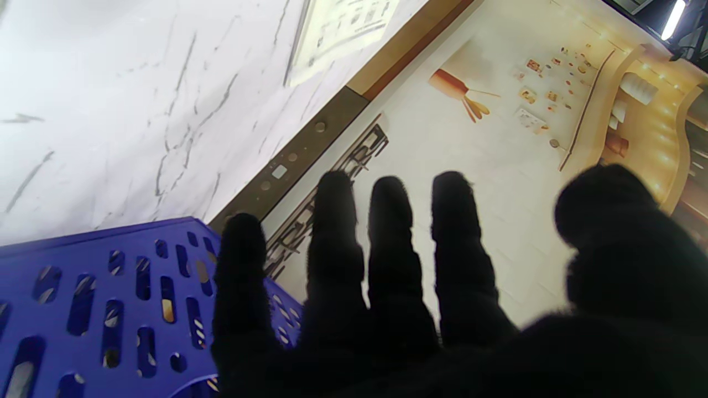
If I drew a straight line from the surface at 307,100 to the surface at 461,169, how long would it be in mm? About 330 mm.
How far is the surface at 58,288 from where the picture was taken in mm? About 148 mm.
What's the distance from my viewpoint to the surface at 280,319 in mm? About 262 mm.
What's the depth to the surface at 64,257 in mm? About 163 mm.
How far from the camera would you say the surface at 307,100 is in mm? About 385 mm.
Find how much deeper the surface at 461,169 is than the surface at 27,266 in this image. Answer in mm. About 423 mm.
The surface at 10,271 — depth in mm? About 139 mm.
